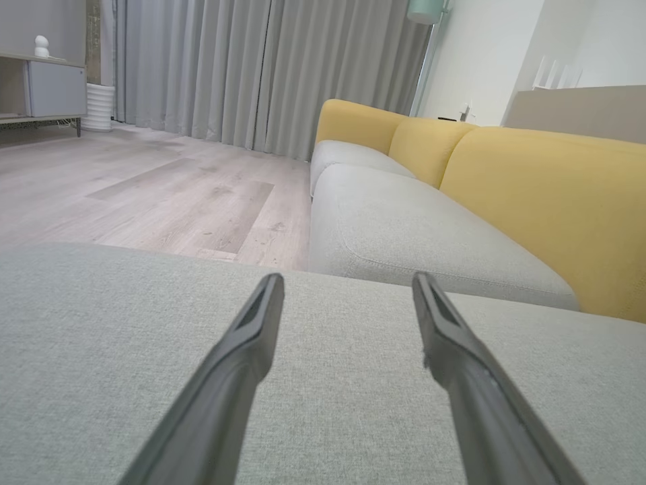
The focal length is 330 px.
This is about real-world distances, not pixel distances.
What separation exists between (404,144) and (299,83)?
158.4cm

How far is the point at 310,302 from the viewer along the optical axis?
1.143 feet

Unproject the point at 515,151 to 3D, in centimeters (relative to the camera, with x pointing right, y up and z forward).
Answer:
(65.7, 31.1, 108.3)

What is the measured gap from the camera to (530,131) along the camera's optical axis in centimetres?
112.9

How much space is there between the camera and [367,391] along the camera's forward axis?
0.784 ft

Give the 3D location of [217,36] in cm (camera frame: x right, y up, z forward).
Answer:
(-99.7, 195.0, 320.4)

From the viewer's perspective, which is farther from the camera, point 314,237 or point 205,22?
point 205,22

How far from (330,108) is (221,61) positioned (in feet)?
4.422

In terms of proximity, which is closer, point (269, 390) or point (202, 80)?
point (269, 390)

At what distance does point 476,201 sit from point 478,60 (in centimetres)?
141.9

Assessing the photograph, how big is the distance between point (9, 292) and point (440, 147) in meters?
1.742

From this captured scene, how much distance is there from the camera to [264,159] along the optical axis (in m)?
3.151

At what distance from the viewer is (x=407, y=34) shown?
10.581ft

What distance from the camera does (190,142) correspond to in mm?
3201

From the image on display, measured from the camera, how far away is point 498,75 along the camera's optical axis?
1829mm

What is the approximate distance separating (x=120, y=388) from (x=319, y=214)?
0.881 meters

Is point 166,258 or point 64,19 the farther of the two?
point 64,19

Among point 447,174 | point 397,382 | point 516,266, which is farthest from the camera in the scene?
point 447,174

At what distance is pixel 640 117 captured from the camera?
0.957m

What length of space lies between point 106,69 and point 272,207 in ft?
8.335

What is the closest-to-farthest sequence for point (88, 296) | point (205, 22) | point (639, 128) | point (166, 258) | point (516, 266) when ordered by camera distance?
1. point (88, 296)
2. point (166, 258)
3. point (516, 266)
4. point (639, 128)
5. point (205, 22)

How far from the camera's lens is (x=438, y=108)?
8.879 feet

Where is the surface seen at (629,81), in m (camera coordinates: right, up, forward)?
(1.303, 0.690, 1.285)
